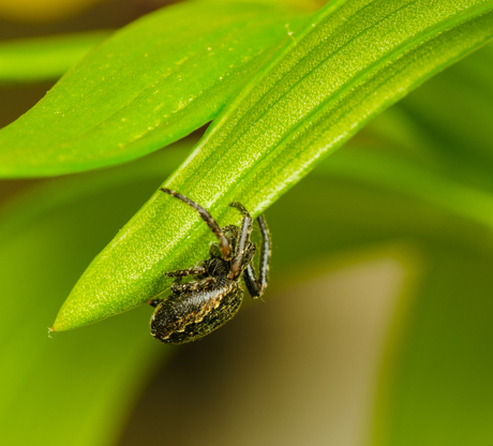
Where along the depth axis is the spider, counting from the camera? Roughly is fine.

~2 inches

